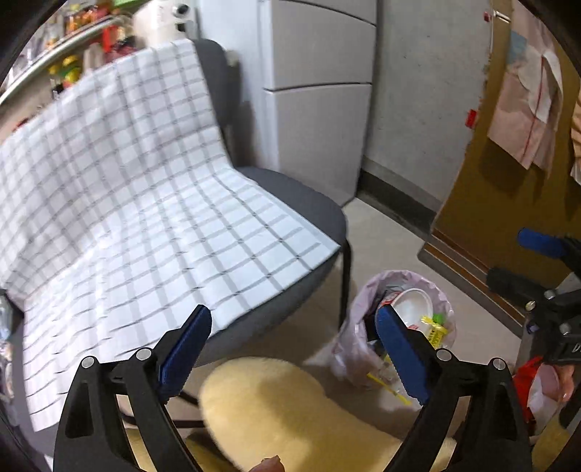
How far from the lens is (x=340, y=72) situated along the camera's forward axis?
0.529m

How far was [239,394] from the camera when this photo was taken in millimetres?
200

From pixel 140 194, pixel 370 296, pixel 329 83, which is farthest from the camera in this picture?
pixel 329 83

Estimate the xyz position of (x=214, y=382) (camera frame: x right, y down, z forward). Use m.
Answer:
(-0.092, 0.160, 0.218)

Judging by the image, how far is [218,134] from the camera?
1.424 feet

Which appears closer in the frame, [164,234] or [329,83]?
[164,234]

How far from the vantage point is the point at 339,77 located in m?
0.541

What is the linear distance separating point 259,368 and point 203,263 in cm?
15.9

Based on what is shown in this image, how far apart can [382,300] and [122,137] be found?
0.720 m

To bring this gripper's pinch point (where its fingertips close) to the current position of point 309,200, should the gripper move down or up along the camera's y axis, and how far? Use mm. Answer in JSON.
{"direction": "up", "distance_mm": 114}

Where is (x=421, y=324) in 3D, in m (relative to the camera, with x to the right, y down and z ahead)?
(0.298, 0.179, 0.435)

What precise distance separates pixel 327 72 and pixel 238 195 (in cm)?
46.9

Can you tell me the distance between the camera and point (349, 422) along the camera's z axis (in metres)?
0.201

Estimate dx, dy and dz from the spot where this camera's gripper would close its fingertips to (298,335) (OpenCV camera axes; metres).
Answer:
(0.018, 0.249, 0.554)

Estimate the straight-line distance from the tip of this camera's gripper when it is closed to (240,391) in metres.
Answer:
0.153

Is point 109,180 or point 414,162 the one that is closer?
point 109,180

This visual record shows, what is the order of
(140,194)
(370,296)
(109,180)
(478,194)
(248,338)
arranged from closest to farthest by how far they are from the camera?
(248,338) → (109,180) → (140,194) → (370,296) → (478,194)

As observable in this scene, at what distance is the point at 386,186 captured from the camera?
3.298ft

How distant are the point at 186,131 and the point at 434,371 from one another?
515mm

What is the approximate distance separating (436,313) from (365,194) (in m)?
0.791

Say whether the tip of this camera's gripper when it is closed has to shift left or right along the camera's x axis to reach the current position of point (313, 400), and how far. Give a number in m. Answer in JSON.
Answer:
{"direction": "right", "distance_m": 0.023}

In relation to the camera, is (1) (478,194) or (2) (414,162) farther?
(2) (414,162)

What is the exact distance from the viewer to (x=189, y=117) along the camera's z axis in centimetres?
37.4

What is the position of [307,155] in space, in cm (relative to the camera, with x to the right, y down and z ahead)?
(4.7, -29.0, 66.7)

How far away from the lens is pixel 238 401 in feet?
0.637

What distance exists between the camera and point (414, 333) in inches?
3.20

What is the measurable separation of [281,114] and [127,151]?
37.8 cm
